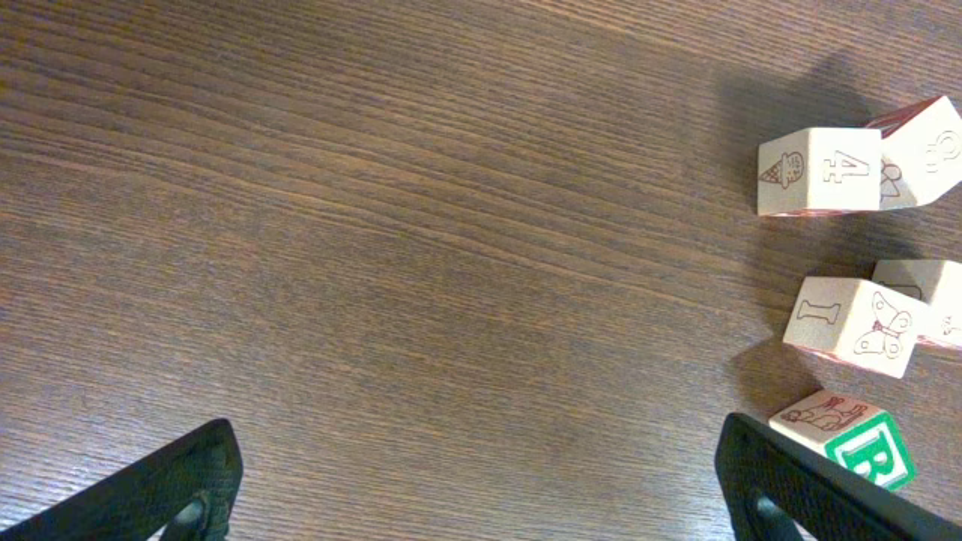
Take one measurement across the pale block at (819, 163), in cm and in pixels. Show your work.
Actual size ≈ 3.1 cm
Opposite edges: (819, 128), (819, 214)
Size in the image = 214 - 128 = 86 px
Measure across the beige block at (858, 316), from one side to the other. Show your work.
Actual size ≈ 3.1 cm
Opposite edges: (843, 361), (871, 283)
Size in the image = √((871 - 843)² + (361 - 283)²) = 83 px
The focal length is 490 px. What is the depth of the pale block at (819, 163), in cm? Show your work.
Depth = focal length · actual size / size in the image = 490 · 3.1 / 86 = 17.7 cm
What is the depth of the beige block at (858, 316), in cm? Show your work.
Depth = focal length · actual size / size in the image = 490 · 3.1 / 83 = 18.3 cm
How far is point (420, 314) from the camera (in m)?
0.197
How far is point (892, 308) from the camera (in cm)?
18.1
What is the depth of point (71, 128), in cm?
18.5
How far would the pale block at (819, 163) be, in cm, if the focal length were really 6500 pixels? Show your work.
Depth = focal length · actual size / size in the image = 6500 · 3.1 / 86 = 234.3 cm
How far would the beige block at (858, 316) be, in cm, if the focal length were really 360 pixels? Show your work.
Depth = focal length · actual size / size in the image = 360 · 3.1 / 83 = 13.4 cm
